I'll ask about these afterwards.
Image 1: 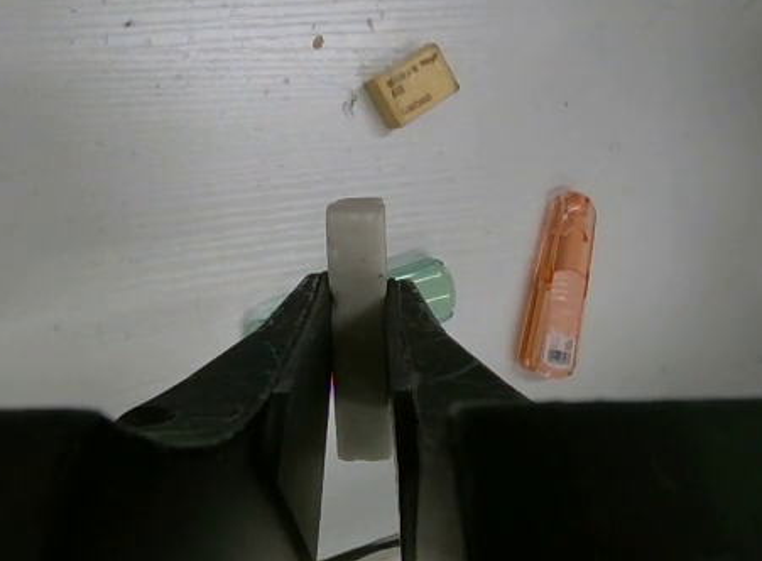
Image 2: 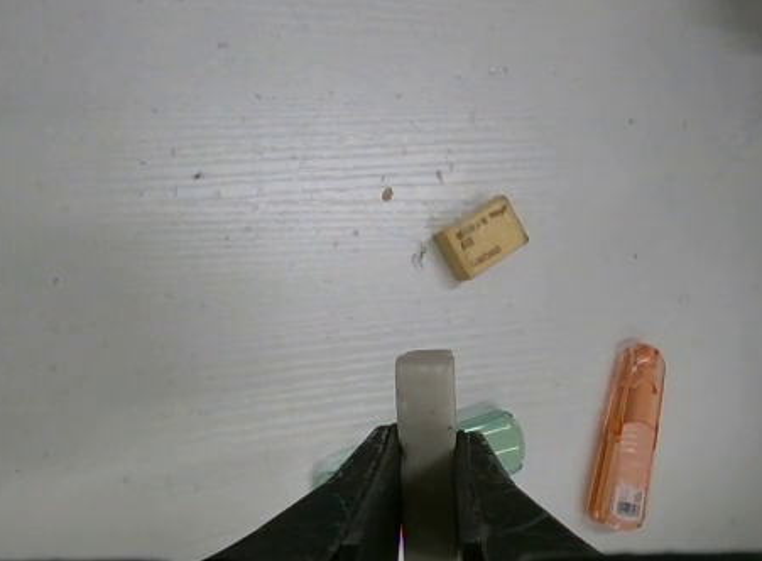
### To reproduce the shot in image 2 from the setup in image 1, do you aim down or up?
Up.

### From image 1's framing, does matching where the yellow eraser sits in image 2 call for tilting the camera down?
No.

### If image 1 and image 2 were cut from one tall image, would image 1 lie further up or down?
Down.

